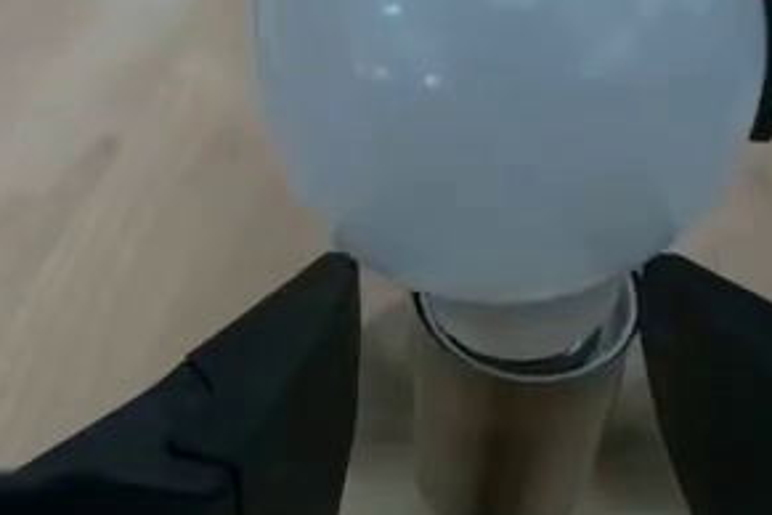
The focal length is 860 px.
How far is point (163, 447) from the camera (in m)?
0.060
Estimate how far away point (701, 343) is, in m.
0.086
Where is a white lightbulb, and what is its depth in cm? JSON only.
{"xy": [510, 49], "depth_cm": 8.5}
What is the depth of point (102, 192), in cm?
27.5
